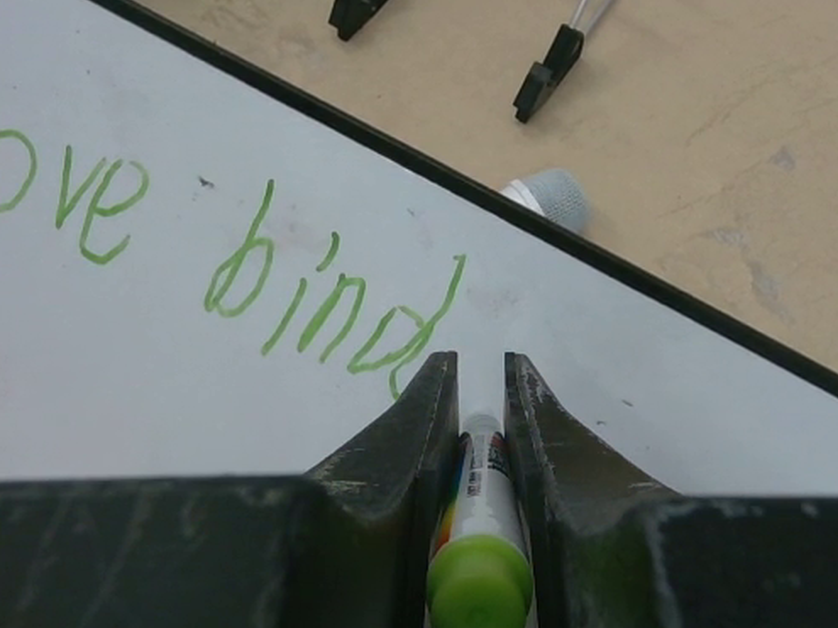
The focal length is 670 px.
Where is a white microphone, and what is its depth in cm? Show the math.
Pixel: (552, 193)
Edges: (525, 178), (589, 212)
Size in pixels = sqrt((589 - 525)^2 + (212 - 178)^2) = 72 px
True size: about 4.2 cm
Depth = focal length * true size / size in pixels = 670 * 4.2 / 72 = 39.1 cm
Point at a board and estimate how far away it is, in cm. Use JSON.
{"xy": [198, 273], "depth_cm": 24.4}
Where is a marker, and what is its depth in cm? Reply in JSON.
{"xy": [481, 574], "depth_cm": 7.4}
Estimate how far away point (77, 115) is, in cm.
24.2
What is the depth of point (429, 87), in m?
0.458
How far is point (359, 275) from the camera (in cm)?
23.7
